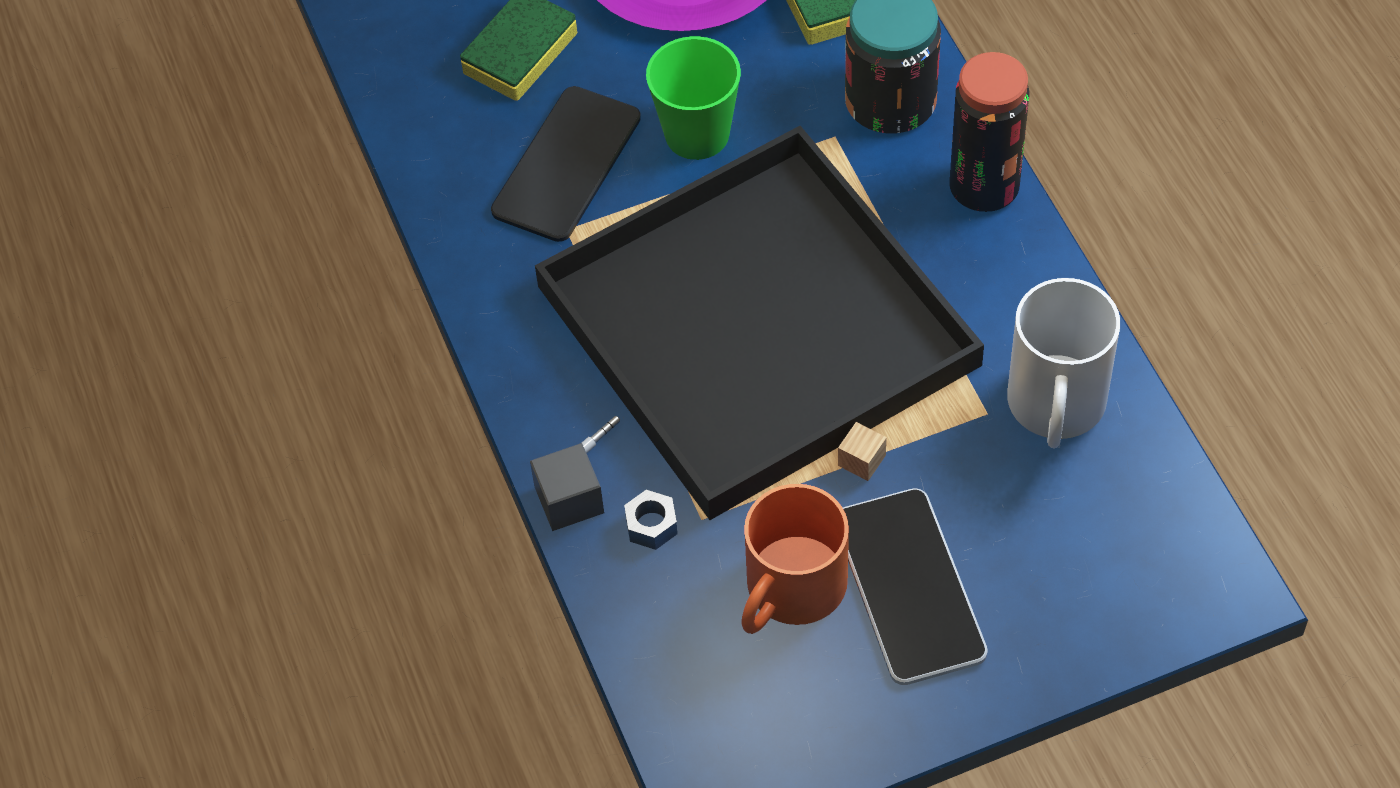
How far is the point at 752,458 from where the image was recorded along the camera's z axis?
2.125 meters

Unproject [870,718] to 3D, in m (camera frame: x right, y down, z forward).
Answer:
(0.130, 0.247, 2.001)

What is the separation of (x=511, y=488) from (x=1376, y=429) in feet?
4.284

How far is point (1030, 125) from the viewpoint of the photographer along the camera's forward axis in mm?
3297

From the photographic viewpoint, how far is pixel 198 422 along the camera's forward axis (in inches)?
122.38

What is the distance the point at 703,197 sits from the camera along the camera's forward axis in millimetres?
2256

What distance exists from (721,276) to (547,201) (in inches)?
6.67

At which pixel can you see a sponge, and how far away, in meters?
[518, 45], 2.336 meters

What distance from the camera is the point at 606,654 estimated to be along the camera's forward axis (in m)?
2.038

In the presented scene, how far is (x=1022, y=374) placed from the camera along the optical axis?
208.0cm

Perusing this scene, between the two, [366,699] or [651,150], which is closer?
[651,150]

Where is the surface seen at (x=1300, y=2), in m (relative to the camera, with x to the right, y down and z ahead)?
(0.775, -0.505, 3.387)

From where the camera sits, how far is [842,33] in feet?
7.733

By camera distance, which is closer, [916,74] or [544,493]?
[544,493]

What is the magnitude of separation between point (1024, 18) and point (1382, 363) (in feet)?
2.177

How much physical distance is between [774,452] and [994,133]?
0.319 m

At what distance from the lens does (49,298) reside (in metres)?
3.213

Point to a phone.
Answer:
(566, 163)

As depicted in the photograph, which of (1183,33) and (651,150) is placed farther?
(1183,33)
